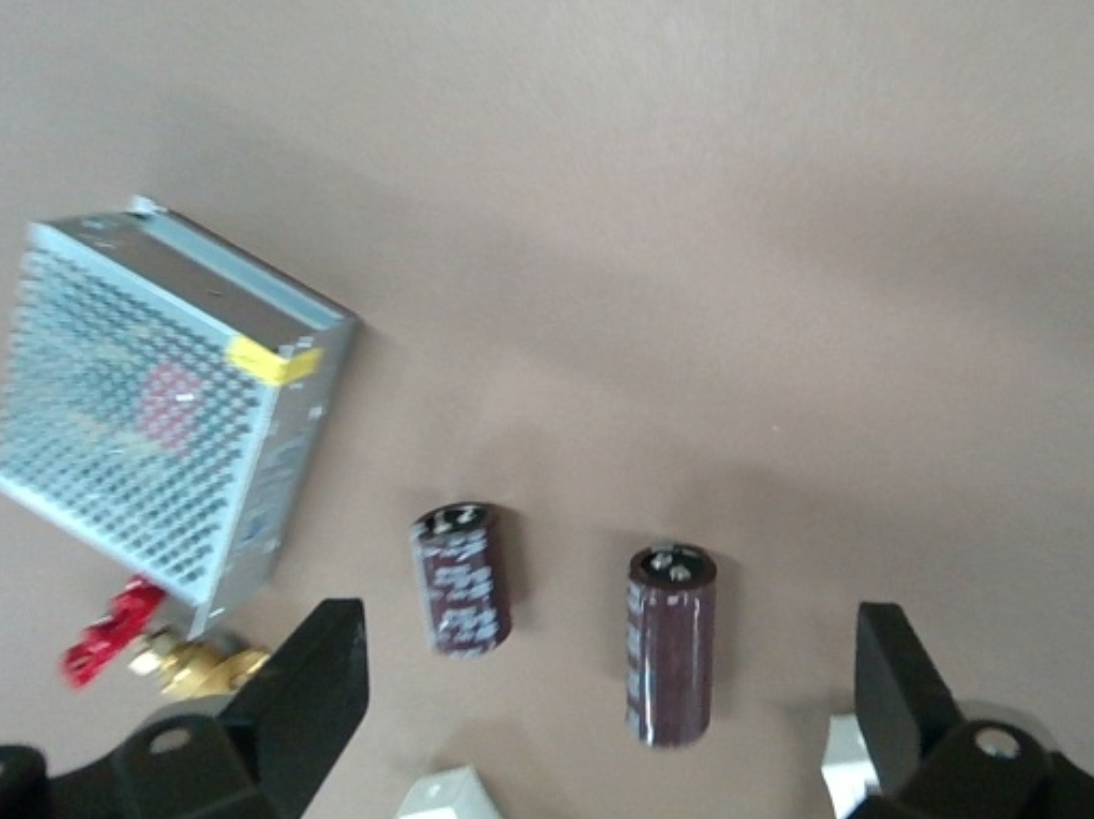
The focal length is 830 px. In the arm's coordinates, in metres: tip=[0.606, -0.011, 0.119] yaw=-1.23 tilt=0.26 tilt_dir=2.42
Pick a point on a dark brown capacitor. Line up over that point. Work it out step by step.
Dark brown capacitor: at (668, 575)
Where the gripper would land: (713, 444)
Error right in the picture ≈ -0.013 m
Error up in the picture ≈ -0.042 m
Picture right, in the arm's axes = (cos(yaw), sin(yaw)) = (cos(-1.23), sin(-1.23)) = (0.334, -0.942)
Picture up, in the arm's axes = (-sin(yaw), cos(yaw)) = (0.942, 0.334)
Move = error right · picture right + error up · picture up = -0.013 · (0.334, -0.942) + (-0.042) · (0.942, 0.334) = (-0.044, -0.002) m
Goal = tip + move = (0.606, -0.011) + (-0.044, -0.002) = (0.562, -0.013) m
Length of the move = √((-0.044)² + (-0.002)²) = 0.044 m
Lined up already (within 0.02 m)? 0.044 ≥ 0.02, so no
